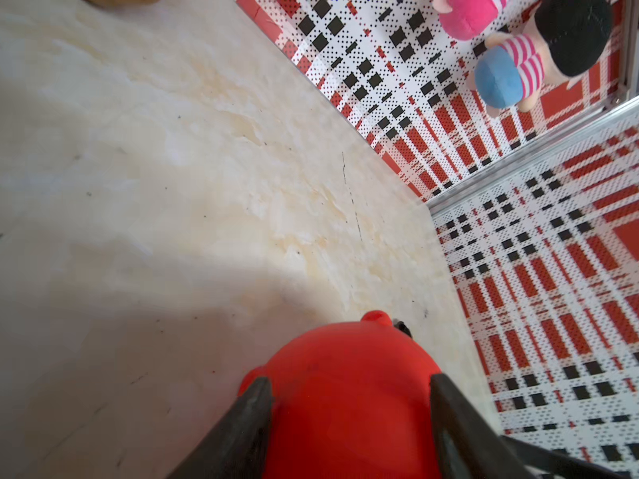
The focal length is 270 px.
Q: Tell me which of pixel <48, 331> and pixel <449, 328> sits nearer to the lens.
A: pixel <48, 331>
Q: Tell me which of pixel <299, 269> and pixel <445, 364> sits nearer to the lens.
A: pixel <299, 269>
Q: Tell me which of pixel <588, 99> and pixel <55, 410> sits nearer to the lens.
A: pixel <55, 410>
Q: If I'm looking through this camera, how far away is pixel <159, 383>? Report lengths in m. Round it. Just the number.
A: 0.13
